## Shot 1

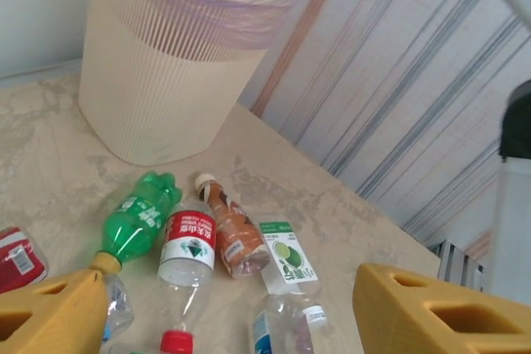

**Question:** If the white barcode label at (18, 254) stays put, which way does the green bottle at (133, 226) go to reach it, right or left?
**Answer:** left

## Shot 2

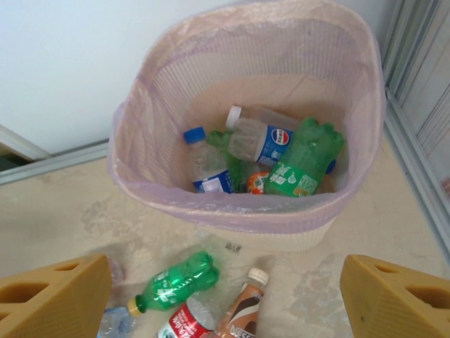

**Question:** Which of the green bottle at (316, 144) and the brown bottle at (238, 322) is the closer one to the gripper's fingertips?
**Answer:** green bottle

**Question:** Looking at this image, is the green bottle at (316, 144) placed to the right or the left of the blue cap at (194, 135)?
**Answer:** right

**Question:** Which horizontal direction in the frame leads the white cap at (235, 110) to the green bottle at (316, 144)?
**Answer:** right

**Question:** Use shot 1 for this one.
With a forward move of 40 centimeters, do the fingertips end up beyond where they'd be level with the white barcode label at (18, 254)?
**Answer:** yes

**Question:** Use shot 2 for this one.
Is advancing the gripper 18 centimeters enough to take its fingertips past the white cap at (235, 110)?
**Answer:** no

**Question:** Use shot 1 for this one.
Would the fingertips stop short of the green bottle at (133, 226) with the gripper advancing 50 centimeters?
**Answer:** no

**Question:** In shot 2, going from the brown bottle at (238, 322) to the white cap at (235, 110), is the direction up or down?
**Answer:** up

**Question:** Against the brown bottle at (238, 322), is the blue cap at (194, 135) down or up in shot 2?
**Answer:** up

